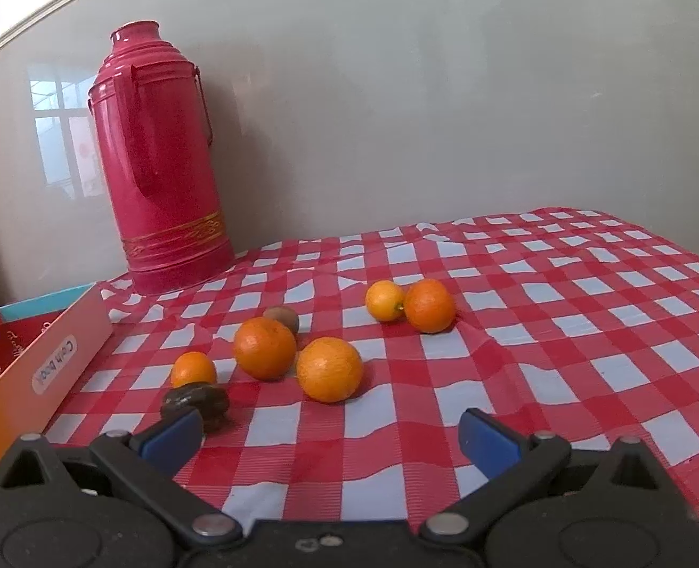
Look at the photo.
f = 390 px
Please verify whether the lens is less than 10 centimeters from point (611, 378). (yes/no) No.
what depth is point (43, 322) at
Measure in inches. I'd say 13.6 inches.
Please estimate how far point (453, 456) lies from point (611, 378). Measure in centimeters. 11.5 centimeters
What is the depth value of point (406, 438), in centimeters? Close to 17.9 centimeters.
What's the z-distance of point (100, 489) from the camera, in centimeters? About 6.9 centimeters.
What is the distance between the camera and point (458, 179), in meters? The camera is 0.561 meters from point (458, 179).
